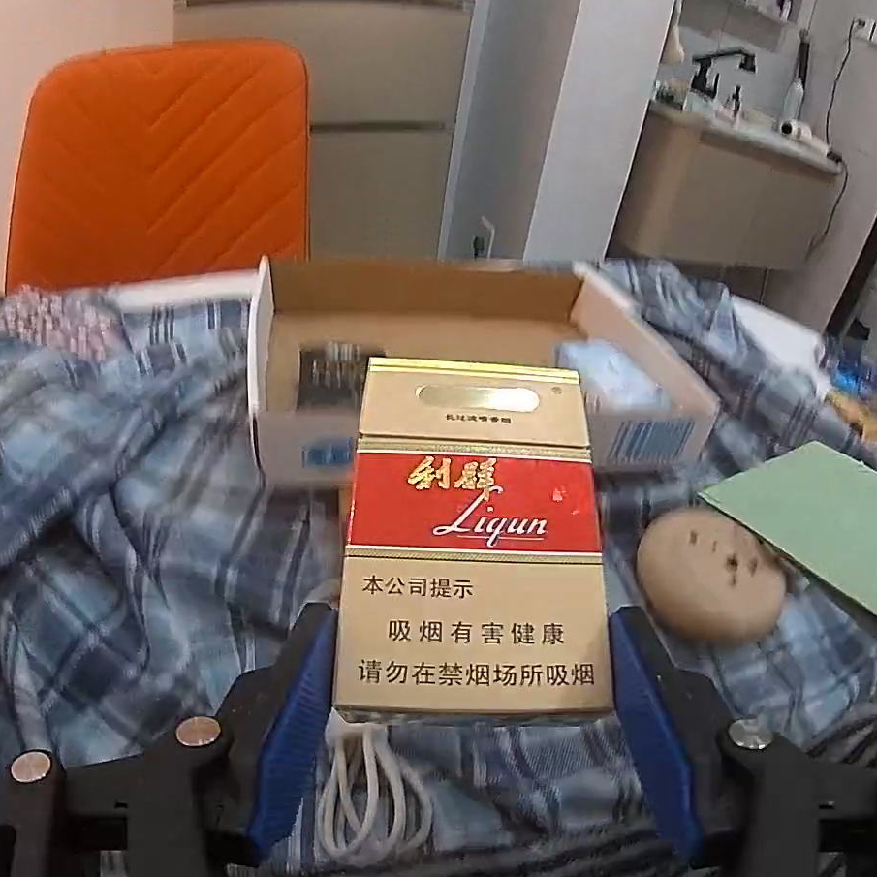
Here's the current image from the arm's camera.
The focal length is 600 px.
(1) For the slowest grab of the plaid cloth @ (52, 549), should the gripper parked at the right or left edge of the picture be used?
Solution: Right.
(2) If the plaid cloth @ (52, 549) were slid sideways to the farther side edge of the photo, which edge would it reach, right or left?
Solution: Right.
